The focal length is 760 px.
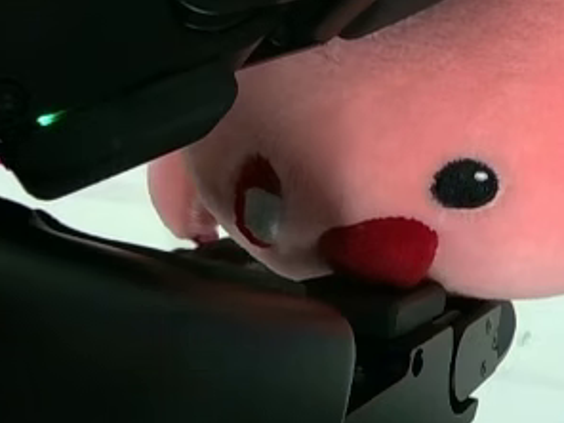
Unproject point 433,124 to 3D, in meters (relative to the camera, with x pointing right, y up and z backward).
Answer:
(0.023, 0.013, -0.111)

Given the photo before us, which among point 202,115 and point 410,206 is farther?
point 410,206

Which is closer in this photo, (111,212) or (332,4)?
(332,4)

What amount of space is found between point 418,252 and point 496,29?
3.6 cm

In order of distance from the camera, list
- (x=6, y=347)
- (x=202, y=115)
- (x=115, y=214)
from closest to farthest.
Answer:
(x=6, y=347) < (x=202, y=115) < (x=115, y=214)

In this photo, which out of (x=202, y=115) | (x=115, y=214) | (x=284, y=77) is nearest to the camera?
(x=202, y=115)

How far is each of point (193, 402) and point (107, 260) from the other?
0.050 feet

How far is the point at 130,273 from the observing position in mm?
68

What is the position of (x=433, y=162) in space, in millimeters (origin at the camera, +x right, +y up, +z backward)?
(23, 7, -114)

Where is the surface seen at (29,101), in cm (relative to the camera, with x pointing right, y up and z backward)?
(-2.3, 1.0, -7.0)

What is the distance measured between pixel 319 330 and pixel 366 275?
0.117 ft

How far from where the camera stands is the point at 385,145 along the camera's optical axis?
0.113m

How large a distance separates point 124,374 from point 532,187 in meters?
0.074

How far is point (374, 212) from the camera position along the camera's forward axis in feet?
0.383

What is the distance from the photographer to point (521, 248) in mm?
120

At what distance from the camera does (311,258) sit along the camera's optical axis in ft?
0.402

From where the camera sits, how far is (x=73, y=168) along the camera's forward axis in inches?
2.99

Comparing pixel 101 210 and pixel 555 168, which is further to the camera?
pixel 101 210

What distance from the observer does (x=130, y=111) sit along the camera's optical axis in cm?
7.5

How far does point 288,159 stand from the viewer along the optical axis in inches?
4.54

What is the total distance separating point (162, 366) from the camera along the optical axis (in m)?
0.068

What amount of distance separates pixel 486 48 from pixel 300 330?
0.172ft

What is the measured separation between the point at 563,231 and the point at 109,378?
0.082 metres
